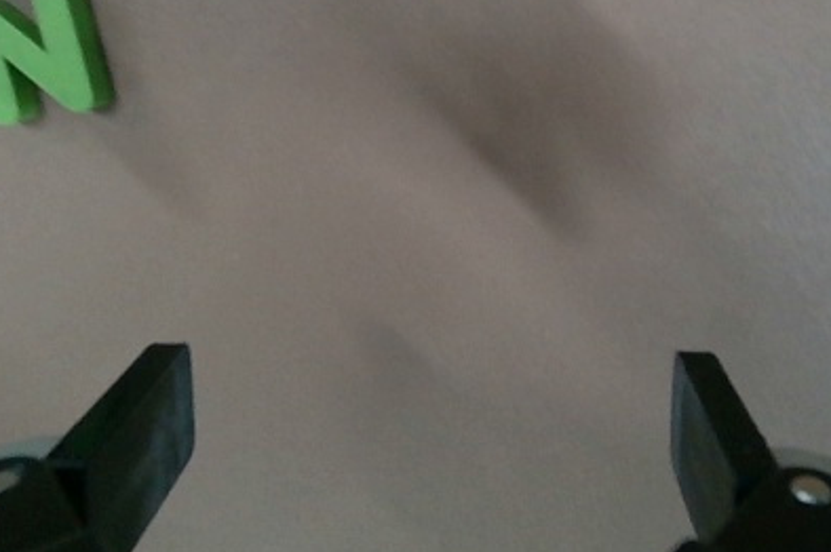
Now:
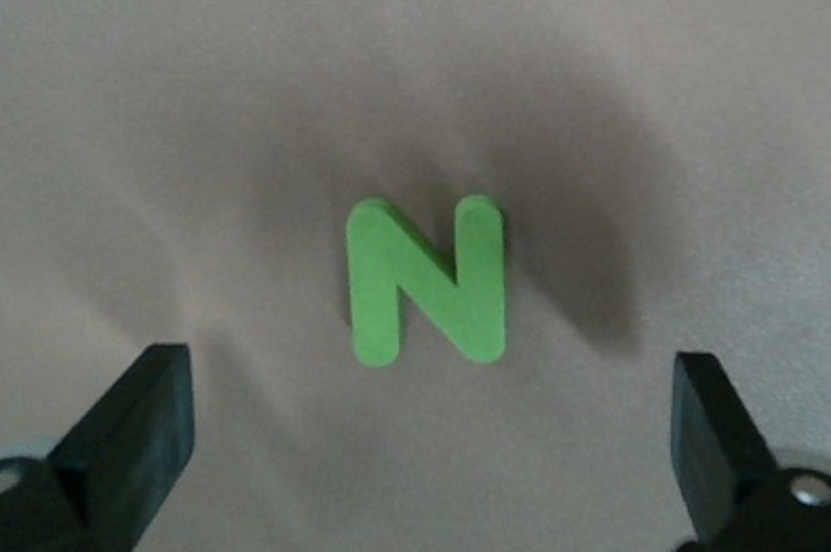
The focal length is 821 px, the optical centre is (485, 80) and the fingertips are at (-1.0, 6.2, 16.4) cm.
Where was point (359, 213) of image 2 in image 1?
out of view
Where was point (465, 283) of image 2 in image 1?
[51, 48]
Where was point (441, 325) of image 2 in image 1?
[42, 85]
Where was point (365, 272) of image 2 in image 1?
out of view
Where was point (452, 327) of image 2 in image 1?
[51, 85]
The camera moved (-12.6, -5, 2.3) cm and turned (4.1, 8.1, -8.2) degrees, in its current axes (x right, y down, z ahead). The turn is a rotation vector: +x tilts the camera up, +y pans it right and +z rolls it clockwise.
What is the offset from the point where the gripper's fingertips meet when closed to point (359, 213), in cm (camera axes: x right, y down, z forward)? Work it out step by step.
Match in image 1: out of view, so can't triangulate
Depth ≈ 15.5 cm
Right of the camera = (x − centre x) × depth ÷ focal length = (359 − 485) × 15.5 ÷ 821 = -2.4 cm
Down from the camera = (y − centre y) × depth ÷ focal length = (213 − 80) × 15.5 ÷ 821 = 2.5 cm
From the fingertips = (right, down, depth) − fingertips = (-2.4, 2.5, 15.5) − (-1.0, 6.2, 16.4) = (-1.4, -3.7, -0.9) cm
Would the fingertips close on that exact spot? no
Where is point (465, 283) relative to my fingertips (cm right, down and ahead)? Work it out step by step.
Match in image 1: (51, 48)
Lens distortion: small
With the camera's turn undone = (51, 48) rotated by (-4.1, -8.1, 8.2) degrees = (-103, 31)
Disparity in x = -103 − 465 = -568 px
Pixels from centre = -103 − 485 = -588 px
Depth = (focal length × move right − pixels from centre × move ahead) ÷ disparity = (821 × (-12.6) − (-588) × 2.3) ÷ (-568) = (-10344.6 − (-1352.4)) ÷ (-568) = -8992.2 ÷ (-568) = 15.8 cm
Right of the camera = (x − centre x) × depth ÷ focal length = (465 − 485) × 15.8 ÷ 821 = -0.4 cm
Down from the camera = (y − centre y) × depth ÷ focal length = (283 − 80) × 15.8 ÷ 821 = 3.9 cm
From the fingertips = (right, down, depth) − fingertips = (-0.4, 3.9, 15.8) − (-1.0, 6.2, 16.4) = (0.6, -2.3, -0.6) cm
Would the fingertips close on that exact spot? no
